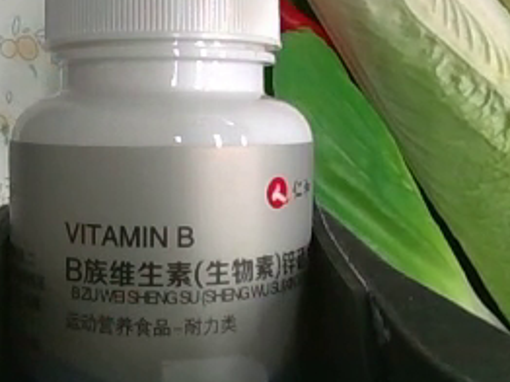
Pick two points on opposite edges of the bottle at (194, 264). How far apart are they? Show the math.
Actual size ≈ 4.5 cm
Edges: (12, 264), (306, 264)
Size in pixels = 306 - 12 = 294 px
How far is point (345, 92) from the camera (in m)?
0.32
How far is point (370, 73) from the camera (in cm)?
36.0
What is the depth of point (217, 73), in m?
0.11
